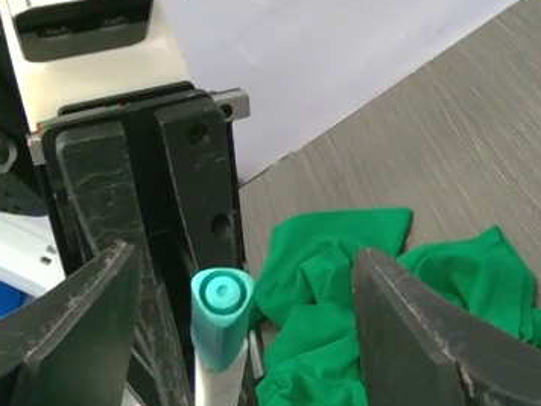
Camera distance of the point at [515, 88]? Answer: The camera is 63.5cm from the point at [515, 88].
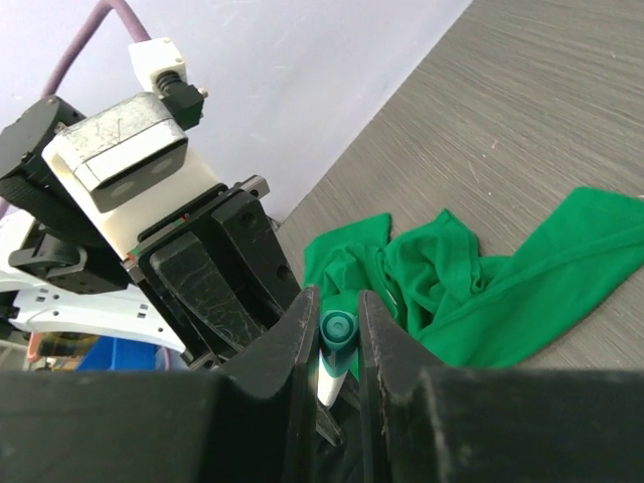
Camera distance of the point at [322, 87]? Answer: The camera is 71.4cm from the point at [322, 87].
